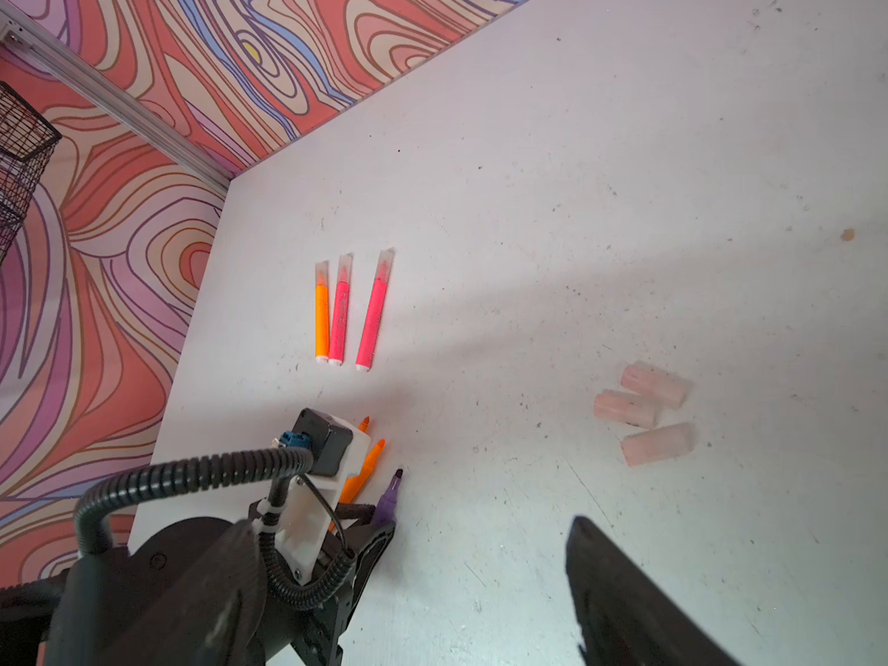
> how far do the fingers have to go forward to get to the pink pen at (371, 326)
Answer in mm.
322 mm.
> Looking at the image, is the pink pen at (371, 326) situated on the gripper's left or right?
Left.
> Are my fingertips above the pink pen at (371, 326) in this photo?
No.
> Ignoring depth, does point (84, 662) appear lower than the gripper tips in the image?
Yes.
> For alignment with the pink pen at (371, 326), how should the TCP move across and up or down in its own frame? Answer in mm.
Left by 45 mm; down by 114 mm.
